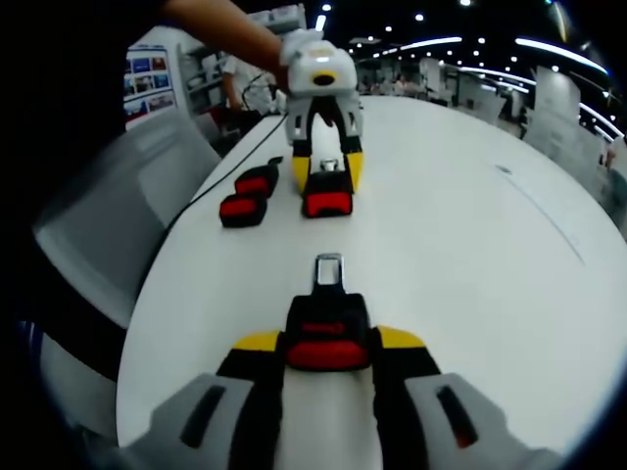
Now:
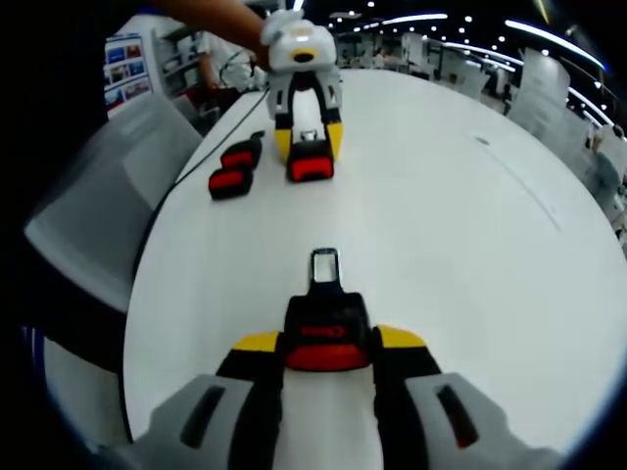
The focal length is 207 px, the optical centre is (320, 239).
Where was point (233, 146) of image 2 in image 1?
[249, 171]
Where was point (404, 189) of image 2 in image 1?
[425, 226]
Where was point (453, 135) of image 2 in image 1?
[473, 165]
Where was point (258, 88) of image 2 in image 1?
[279, 112]
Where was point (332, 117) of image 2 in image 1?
[352, 146]
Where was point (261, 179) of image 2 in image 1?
[275, 210]
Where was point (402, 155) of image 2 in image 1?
[423, 187]
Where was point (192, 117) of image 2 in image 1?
[214, 136]
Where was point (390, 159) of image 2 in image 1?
[411, 192]
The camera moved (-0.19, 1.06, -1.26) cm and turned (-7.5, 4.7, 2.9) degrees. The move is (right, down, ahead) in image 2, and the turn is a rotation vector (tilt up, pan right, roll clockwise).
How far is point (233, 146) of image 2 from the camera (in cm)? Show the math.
Same point in image 1: (249, 171)
Lens distortion: too large to triangulate
Depth by eye ≈ 26.1 cm
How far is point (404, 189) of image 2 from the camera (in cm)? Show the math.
Same point in image 1: (425, 226)
Lens distortion: too large to triangulate
Depth by eye ≈ 20.9 cm
